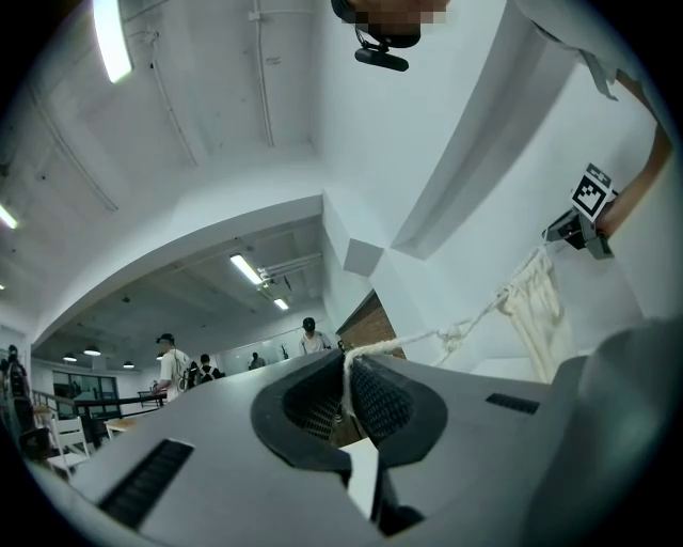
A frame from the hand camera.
Which is closer to where the photo was taken from, pixel <338, 141> or pixel <458, 176>? Reply in plain English. Answer: Comparing pixel <338, 141> and pixel <458, 176>, the smaller distance from the camera belongs to pixel <458, 176>.
the camera and pixel <383, 124> more than 130 cm apart? Answer: No
How far does the camera sit from pixel <271, 260>? Reply in plain English. Answer: The range from the camera to pixel <271, 260> is 350.5 cm.
Measure how far pixel <338, 141> and pixel <345, 173> are from each other. Reply in plain English. Answer: The real-world distance between pixel <338, 141> and pixel <345, 173> is approximately 25.5 cm.
What's the distance to pixel <345, 173> from the camera position? Reply in plain English. Answer: The estimated depth of pixel <345, 173> from the camera is 111.0 cm.
Pixel <463, 252> nearer to the lens than pixel <259, 162>? Answer: Yes
distance pixel <383, 124> and pixel <259, 162>
Reply in plain English. Answer: Between pixel <383, 124> and pixel <259, 162>, the distance is 132.7 cm.
Measure how far pixel <458, 176> and pixel <271, 260> are from each other. Reply in plain English. Answer: The Euclidean distance from pixel <458, 176> to pixel <271, 260> measures 362.1 cm.
